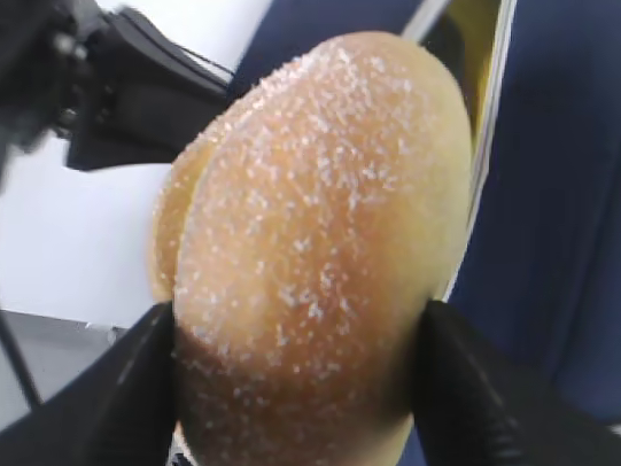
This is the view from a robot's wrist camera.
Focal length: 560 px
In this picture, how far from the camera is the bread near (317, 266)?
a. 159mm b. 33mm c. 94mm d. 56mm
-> c. 94mm
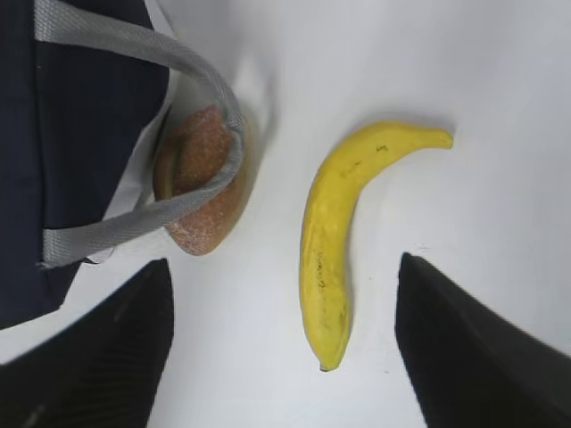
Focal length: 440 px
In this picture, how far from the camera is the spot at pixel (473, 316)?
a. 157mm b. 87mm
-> b. 87mm
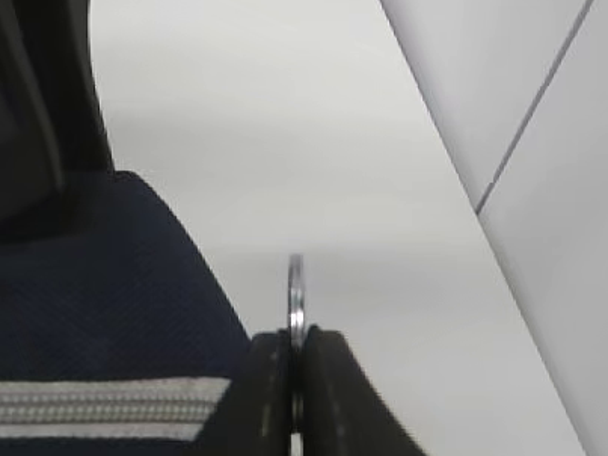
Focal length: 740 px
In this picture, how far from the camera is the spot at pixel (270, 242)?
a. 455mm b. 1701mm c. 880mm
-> a. 455mm
